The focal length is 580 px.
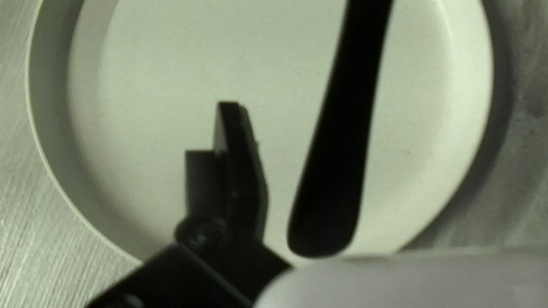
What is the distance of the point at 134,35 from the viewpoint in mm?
338

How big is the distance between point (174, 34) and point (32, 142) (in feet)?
0.347

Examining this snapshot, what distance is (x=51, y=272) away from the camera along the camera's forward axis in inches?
12.48

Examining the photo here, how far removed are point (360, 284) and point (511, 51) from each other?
11.69 inches

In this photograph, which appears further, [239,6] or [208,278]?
[239,6]

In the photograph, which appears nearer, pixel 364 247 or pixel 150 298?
pixel 150 298

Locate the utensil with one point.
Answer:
(350, 61)

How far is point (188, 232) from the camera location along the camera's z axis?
109 mm

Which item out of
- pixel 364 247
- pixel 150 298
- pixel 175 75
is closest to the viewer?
pixel 150 298

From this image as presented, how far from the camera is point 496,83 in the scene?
0.344 m

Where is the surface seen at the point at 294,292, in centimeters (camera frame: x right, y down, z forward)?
(0.2, 1.9, 8.3)

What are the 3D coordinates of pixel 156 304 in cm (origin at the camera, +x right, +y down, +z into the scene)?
(-2.0, 2.6, 10.0)

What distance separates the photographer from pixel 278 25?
0.343 m

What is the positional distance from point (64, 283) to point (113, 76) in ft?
0.399

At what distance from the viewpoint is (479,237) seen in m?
0.330

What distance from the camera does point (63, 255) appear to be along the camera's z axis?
1.047 ft

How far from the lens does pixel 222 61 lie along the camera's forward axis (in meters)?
0.338

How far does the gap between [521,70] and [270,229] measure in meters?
0.162
